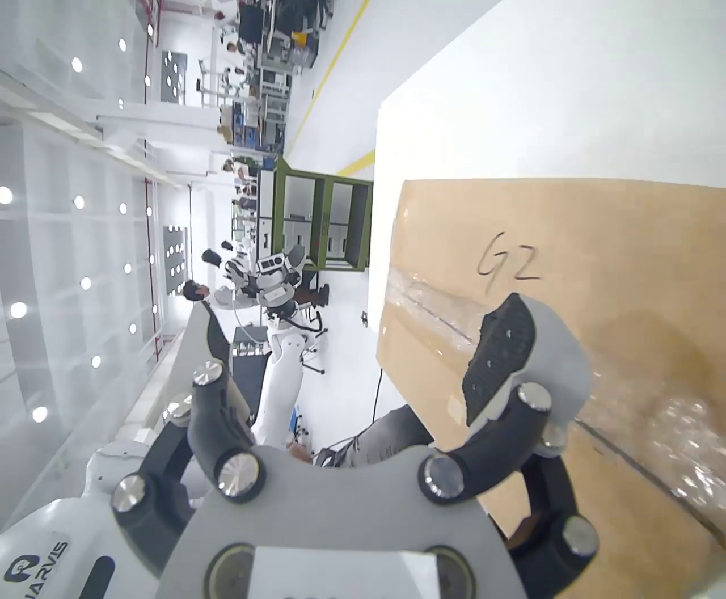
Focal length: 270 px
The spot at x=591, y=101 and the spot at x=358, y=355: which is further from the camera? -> The spot at x=358, y=355.
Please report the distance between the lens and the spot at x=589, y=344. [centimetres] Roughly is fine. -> Roughly 13 centimetres.
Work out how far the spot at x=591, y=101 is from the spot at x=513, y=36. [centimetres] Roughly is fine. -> Roughly 16 centimetres.
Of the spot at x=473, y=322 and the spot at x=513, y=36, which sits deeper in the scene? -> The spot at x=513, y=36.
